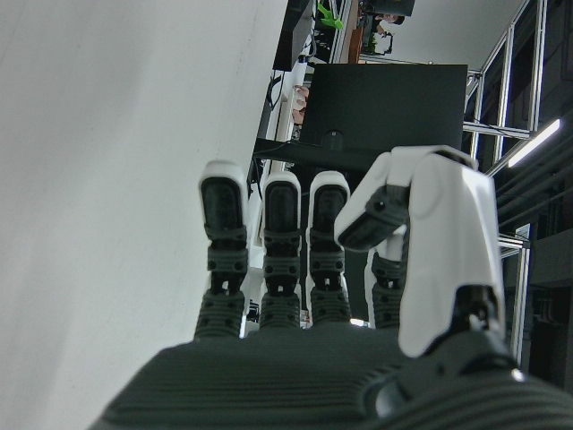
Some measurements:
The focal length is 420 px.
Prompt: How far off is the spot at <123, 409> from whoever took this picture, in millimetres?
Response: 77

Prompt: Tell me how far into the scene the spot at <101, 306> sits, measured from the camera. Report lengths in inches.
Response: 11.1

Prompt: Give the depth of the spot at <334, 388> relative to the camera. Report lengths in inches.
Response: 3.1

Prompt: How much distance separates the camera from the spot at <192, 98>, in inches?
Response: 14.5

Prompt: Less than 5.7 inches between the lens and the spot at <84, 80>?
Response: no

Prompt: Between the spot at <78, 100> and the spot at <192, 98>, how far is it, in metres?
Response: 0.152

